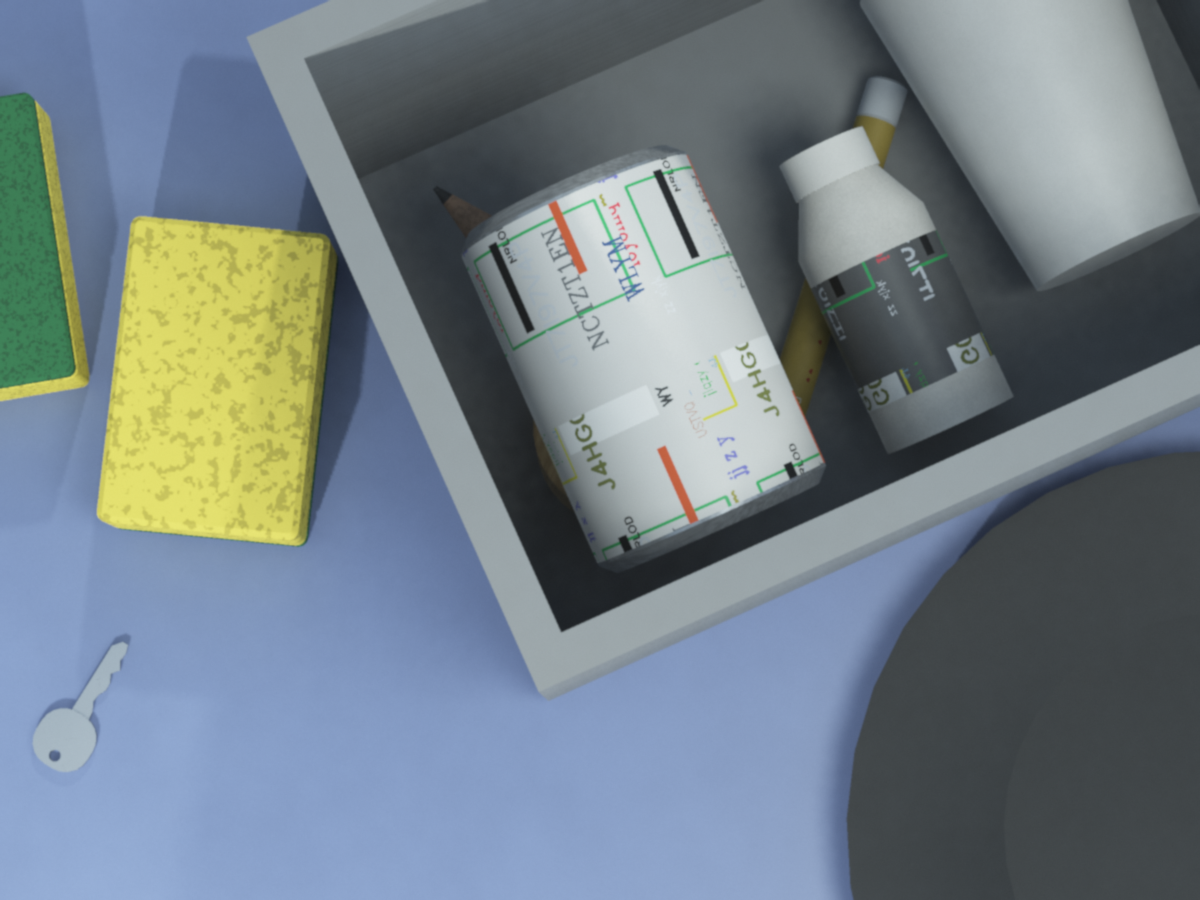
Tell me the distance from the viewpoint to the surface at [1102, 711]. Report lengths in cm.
Around 91.0 cm.
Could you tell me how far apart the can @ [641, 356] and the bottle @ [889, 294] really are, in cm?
Around 12.2 cm.
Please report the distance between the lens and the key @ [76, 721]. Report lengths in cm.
Around 91.0 cm.
